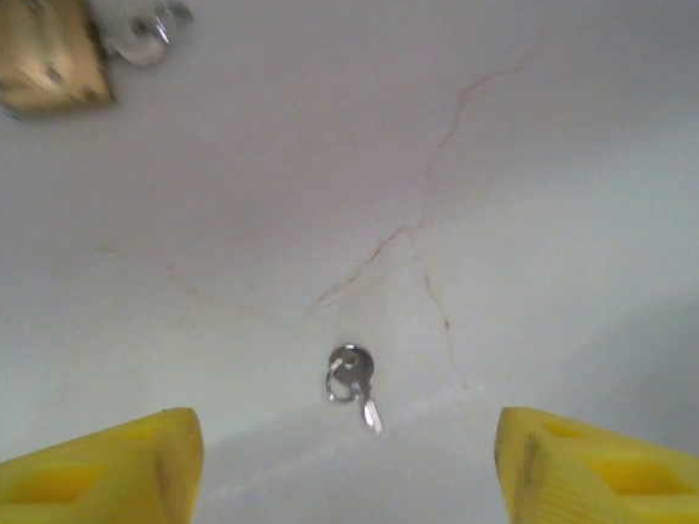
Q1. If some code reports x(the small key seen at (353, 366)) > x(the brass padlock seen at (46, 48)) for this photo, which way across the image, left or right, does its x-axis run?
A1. right

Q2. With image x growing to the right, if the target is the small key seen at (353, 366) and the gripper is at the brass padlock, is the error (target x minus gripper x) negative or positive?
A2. positive

